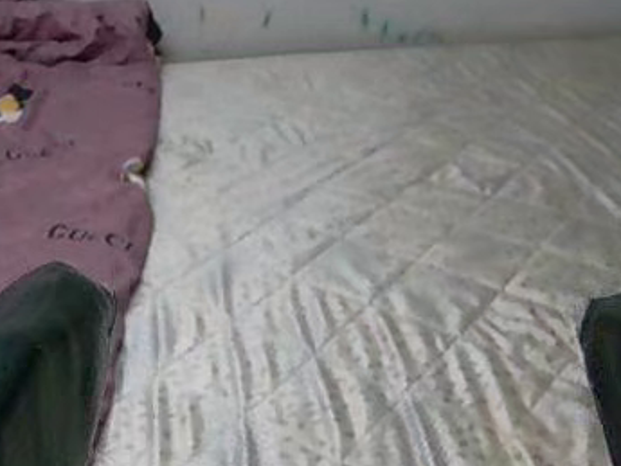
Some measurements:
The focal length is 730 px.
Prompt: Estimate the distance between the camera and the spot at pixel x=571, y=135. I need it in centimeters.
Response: 106.9 cm

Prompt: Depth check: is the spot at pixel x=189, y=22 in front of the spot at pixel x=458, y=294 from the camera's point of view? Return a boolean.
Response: false

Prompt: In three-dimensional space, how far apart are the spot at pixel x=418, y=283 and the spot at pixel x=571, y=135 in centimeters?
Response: 44.9 cm

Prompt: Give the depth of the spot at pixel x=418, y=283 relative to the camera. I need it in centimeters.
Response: 75.8 cm

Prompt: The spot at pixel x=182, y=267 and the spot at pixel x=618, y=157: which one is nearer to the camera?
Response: the spot at pixel x=182, y=267

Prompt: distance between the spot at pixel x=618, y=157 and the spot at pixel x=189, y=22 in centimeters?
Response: 77.4 cm

